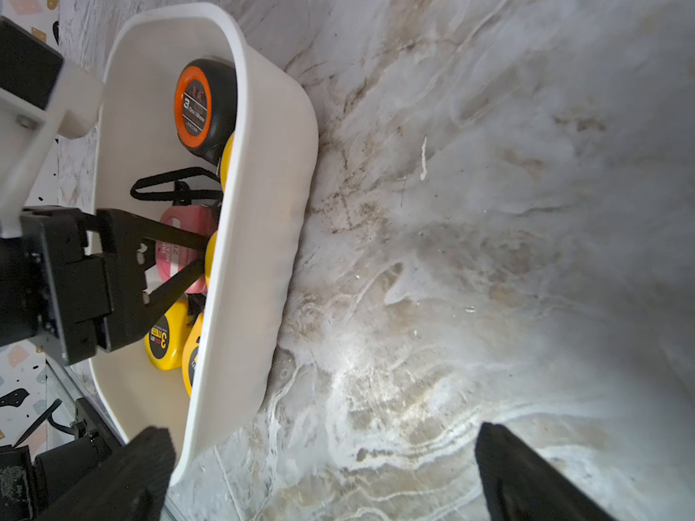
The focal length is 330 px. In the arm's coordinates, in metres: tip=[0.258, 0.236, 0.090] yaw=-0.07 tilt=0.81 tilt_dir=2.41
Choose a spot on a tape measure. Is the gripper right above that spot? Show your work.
Tape measure: pixel (205, 91)
Where the gripper would land: (429, 372)
Gap right in the image: about -0.116 m
Gap up in the image: about 0.140 m
Image right, in the arm's axes = (cos(yaw), sin(yaw)) = (cos(-0.07), sin(-0.07)) = (0.998, -0.070)
Image up, in the arm's axes = (-sin(yaw), cos(yaw)) = (0.070, 0.998)
Move = gap right * image right + gap up * image up = -0.116 * (0.998, -0.070) + 0.140 * (0.070, 0.998) = (-0.106, 0.148) m
Goal = tip + move = (0.258, 0.236) + (-0.106, 0.148) = (0.152, 0.384) m
Length of the move = sqrt((-0.106)^2 + 0.148^2) = 0.182 m
Lined up (within 0.02 m)? 0.182 >= 0.02, so no
